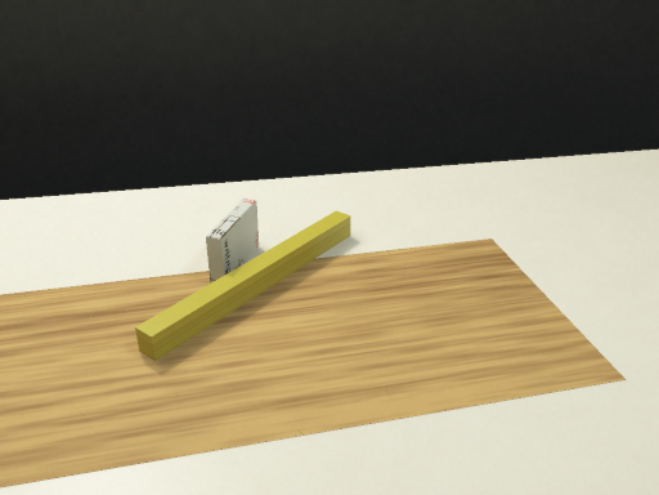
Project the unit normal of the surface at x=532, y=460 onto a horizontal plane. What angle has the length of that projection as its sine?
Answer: 0°
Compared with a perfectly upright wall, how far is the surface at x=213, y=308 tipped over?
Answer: 1°
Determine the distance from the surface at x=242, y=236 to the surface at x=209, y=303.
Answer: 8.9 centimetres
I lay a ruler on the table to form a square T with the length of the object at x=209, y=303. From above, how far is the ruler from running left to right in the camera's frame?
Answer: 37°
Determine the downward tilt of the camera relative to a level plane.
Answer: 30°
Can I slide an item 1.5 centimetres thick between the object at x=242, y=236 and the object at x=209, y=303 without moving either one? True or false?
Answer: false
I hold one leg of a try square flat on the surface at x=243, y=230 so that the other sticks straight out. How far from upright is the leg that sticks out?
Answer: 90°
